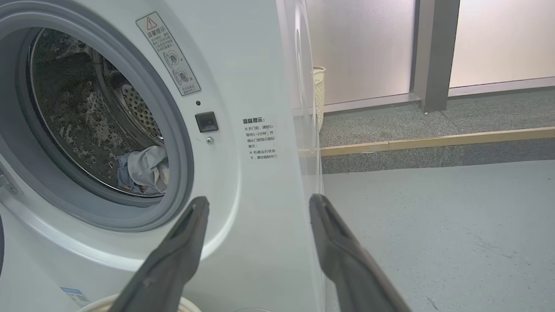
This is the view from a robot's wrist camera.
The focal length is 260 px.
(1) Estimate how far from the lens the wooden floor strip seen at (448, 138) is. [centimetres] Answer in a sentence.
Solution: Seen from the camera, the wooden floor strip seen at (448, 138) lies at a depth of 90.6 centimetres.
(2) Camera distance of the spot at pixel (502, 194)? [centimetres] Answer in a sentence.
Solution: From the viewpoint of this photo, the spot at pixel (502, 194) is 80.0 centimetres away.
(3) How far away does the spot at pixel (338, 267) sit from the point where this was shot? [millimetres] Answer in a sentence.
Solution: Measured from the camera, the spot at pixel (338, 267) is 77 millimetres away.
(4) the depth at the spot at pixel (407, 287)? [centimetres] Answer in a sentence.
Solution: The spot at pixel (407, 287) lies at roughly 58.9 centimetres from the camera.
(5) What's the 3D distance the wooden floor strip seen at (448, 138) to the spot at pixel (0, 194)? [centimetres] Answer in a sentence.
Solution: The segment joining the wooden floor strip seen at (448, 138) and the spot at pixel (0, 194) has a length of 118.1 centimetres.
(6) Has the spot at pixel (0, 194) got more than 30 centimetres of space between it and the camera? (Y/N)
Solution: Y
